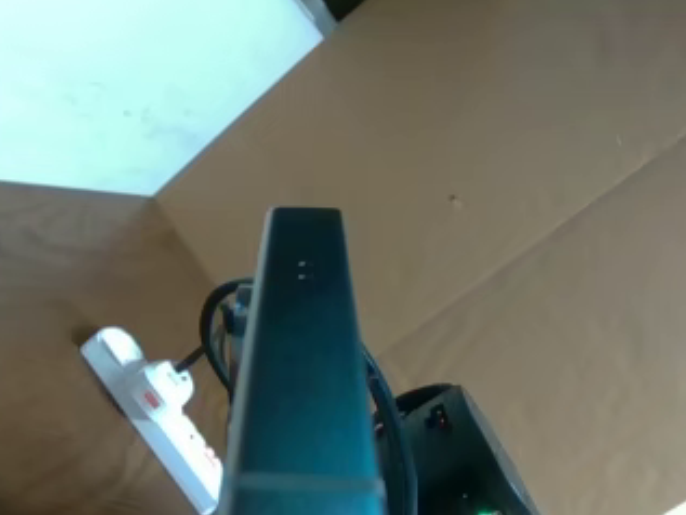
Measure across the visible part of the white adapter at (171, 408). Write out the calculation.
Physical size: about 6.1 cm
Edge pixels: (141, 432), (191, 394)
Size in the image = sqrt((191 - 141)^2 + (432 - 394)^2) = 63 px
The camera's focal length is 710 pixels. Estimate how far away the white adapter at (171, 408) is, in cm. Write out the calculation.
Depth = focal length * physical size / size in the image = 710 * 6.1 / 63 = 68.7 cm
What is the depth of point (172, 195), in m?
1.090
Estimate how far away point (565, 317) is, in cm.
95.2
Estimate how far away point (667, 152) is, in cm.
88.2
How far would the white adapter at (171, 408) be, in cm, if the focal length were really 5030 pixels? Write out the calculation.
Depth = focal length * physical size / size in the image = 5030 * 6.1 / 63 = 487.0 cm
